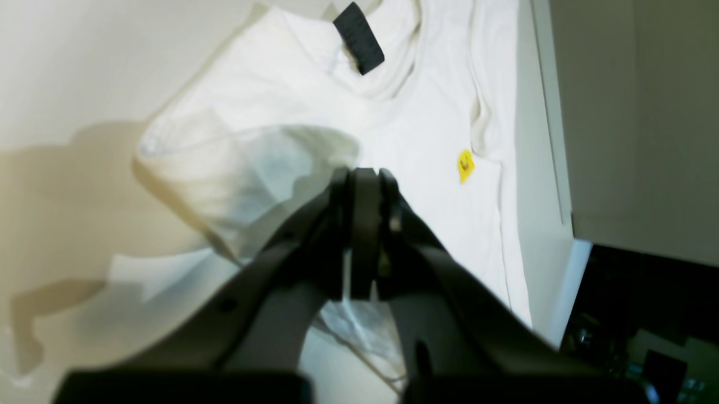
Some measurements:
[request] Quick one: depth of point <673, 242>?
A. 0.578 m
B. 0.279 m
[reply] A
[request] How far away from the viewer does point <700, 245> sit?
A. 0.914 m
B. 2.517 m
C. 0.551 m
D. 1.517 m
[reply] C
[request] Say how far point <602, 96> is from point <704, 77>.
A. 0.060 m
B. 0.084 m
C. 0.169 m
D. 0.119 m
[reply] D
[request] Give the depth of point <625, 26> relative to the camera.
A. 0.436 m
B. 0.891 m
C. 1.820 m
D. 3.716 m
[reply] A
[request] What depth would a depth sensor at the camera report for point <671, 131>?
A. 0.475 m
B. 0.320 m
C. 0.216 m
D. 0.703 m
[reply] A
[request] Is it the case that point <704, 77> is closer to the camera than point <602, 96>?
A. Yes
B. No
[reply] A
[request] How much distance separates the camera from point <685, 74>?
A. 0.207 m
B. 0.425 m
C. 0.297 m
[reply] B
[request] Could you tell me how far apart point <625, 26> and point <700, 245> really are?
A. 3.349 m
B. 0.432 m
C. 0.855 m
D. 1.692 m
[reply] B
